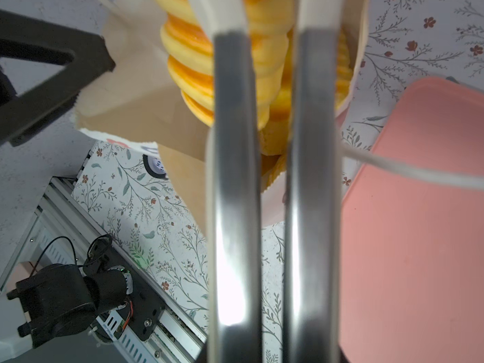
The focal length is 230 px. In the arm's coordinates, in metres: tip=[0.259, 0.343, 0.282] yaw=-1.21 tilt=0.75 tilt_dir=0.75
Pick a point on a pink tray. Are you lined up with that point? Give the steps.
Pink tray: pixel (472, 279)
Spot straight below the gripper: (328, 244)
Gap right in the picture ≈ 0.168 m
Gap up in the picture ≈ -0.034 m
Picture right, in the arm's axes = (cos(yaw), sin(yaw)) = (cos(-1.21), sin(-1.21)) = (0.353, -0.936)
Picture up, in the arm's axes = (-sin(yaw), cos(yaw)) = (0.936, 0.353)
Move = gap right * picture right + gap up * picture up = 0.168 * (0.353, -0.936) + (-0.034) * (0.936, 0.353) = (0.027, -0.169) m
Goal = tip + move = (0.259, 0.343) + (0.027, -0.169) = (0.286, 0.174) m
Distance to move = sqrt(0.027^2 + (-0.169)^2) = 0.171 m
Lined up (within 0.02 m)? 0.171 >= 0.02, so no
